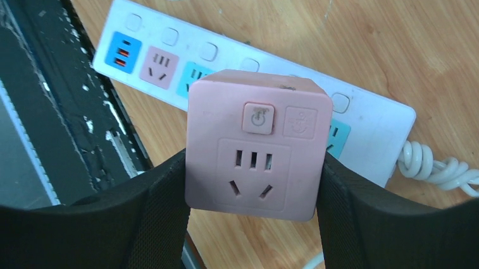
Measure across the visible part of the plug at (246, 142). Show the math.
Actual span ≈ 5.8 cm
Edges: (187, 136), (325, 152)
Span in pixels = √((325 − 187)² + (152 − 136)²) = 139 px
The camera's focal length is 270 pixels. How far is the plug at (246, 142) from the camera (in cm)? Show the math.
Distance from the camera = focal length × actual span / span in pixels = 270 × 5.8 / 139 = 11.3 cm
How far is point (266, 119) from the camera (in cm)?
10.8
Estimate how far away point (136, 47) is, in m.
0.261
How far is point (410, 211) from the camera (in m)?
0.061
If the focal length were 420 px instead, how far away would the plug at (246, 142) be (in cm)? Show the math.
Distance from the camera = focal length × actual span / span in pixels = 420 × 5.8 / 139 = 17.5 cm
